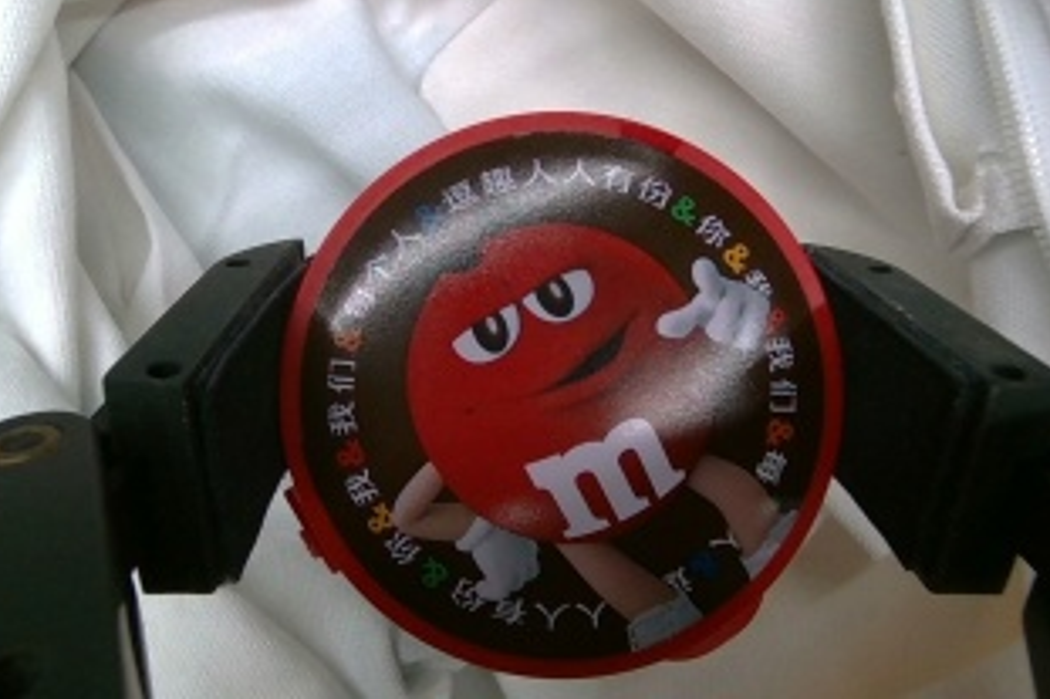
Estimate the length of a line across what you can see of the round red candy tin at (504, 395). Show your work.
Real size: about 6.4 cm
Endpoints: (285, 395), (838, 395)
Size in the image = 838 - 285 = 553 px
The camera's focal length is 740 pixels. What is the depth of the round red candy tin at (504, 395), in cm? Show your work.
Distance = focal length * real size / size in the image = 740 * 6.4 / 553 = 8.6 cm
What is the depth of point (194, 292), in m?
0.087
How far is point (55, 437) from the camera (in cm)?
6.9
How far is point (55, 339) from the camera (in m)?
0.144
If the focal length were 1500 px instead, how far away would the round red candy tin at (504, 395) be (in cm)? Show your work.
Distance = focal length * real size / size in the image = 1500 * 6.4 / 553 = 17.4 cm
